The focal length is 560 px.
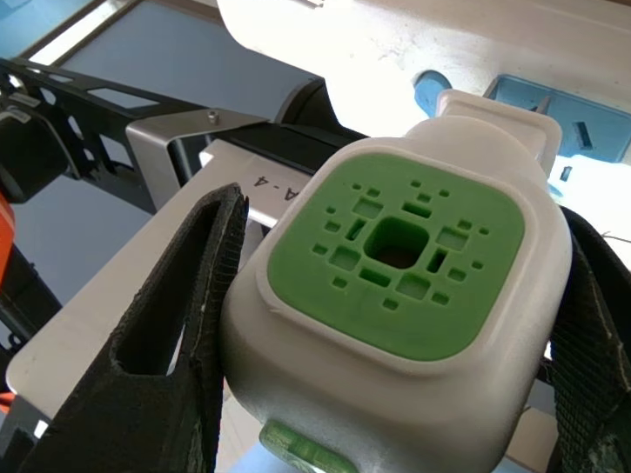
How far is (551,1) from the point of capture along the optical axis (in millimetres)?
136

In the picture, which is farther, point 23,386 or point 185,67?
point 185,67

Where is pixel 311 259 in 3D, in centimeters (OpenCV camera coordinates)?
(-0.1, 0.4, 9.1)

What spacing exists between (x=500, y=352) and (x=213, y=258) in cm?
5.2

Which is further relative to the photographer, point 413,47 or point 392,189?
point 413,47

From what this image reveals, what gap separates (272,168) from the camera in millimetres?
479

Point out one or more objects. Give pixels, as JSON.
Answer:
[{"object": "blue button", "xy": [430, 89]}]

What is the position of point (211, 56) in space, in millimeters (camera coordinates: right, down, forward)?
(-278, -478, 1487)

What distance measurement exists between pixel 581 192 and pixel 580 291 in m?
0.072

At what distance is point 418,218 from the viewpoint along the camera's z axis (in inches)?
3.64

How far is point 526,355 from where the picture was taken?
85 millimetres

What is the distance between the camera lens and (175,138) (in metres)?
0.521

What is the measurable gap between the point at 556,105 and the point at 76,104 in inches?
21.73

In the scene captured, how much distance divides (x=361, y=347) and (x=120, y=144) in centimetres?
56.0

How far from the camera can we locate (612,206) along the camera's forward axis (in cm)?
15.4

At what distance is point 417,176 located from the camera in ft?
0.320

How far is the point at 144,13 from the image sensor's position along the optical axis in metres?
1.583

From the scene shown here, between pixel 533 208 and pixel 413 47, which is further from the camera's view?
pixel 413 47
